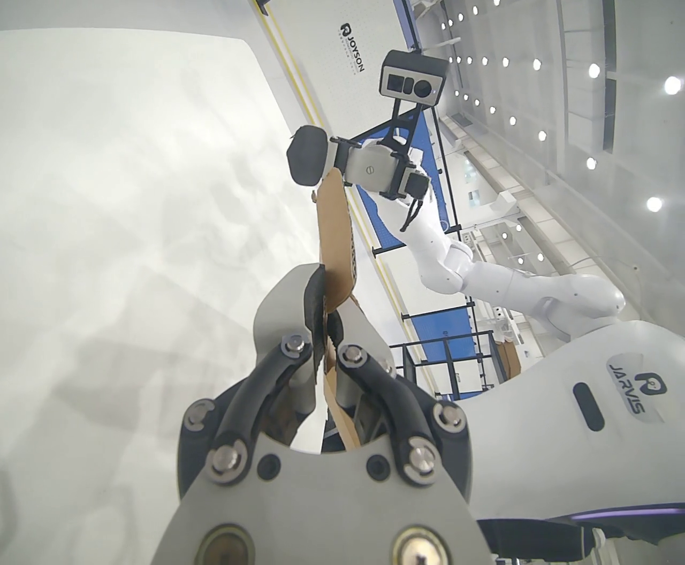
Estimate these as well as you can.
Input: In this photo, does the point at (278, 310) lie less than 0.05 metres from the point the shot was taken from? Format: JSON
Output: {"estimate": false}
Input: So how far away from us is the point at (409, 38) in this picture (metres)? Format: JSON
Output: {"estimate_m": 2.09}
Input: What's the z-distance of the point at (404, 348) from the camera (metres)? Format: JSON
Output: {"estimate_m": 2.19}
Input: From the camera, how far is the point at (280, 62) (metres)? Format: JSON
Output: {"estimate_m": 2.31}
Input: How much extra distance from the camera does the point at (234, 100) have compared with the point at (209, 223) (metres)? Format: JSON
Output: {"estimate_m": 0.10}
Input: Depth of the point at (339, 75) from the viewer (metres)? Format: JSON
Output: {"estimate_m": 2.37}
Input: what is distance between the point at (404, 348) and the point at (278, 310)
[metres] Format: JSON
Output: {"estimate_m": 2.26}
